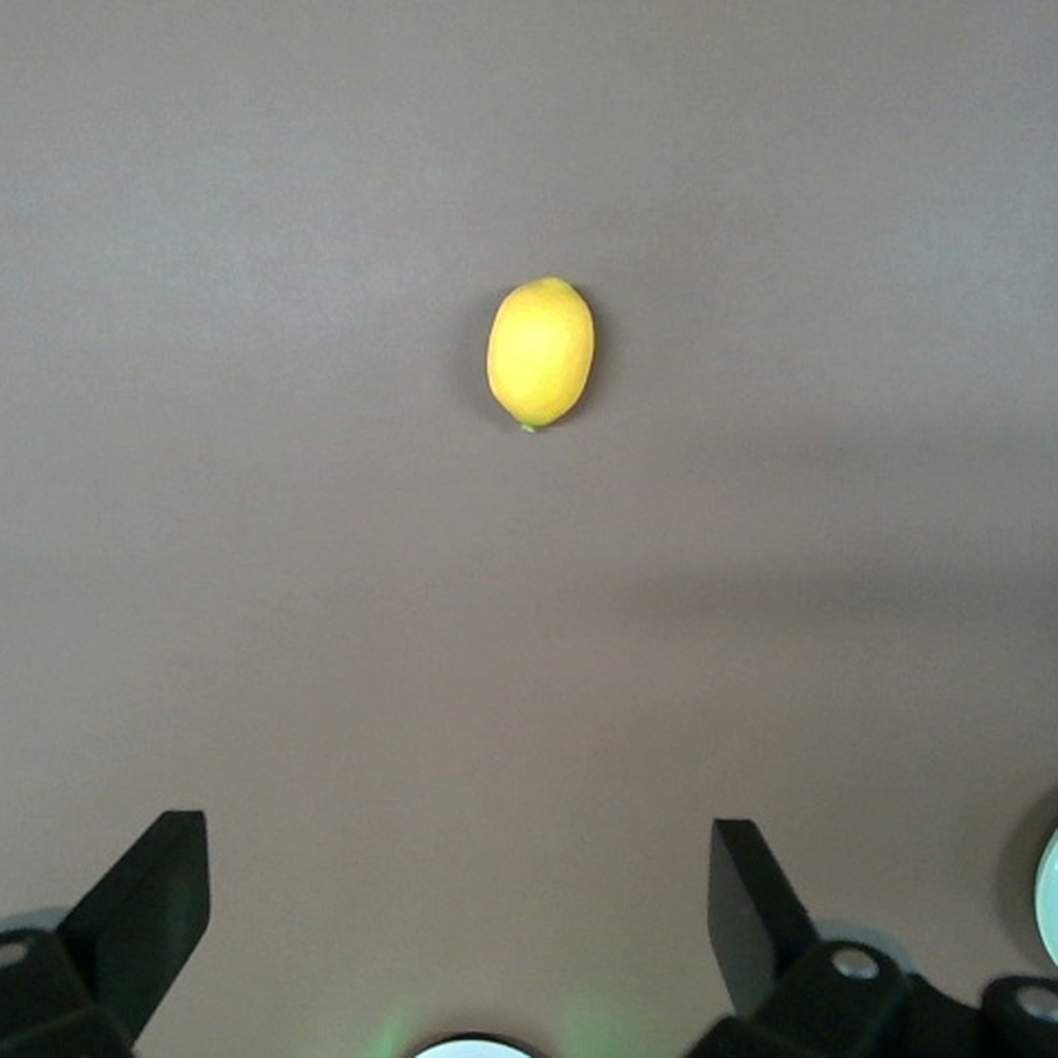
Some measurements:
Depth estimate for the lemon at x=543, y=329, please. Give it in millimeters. 491mm
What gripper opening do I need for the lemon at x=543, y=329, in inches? 2.5in
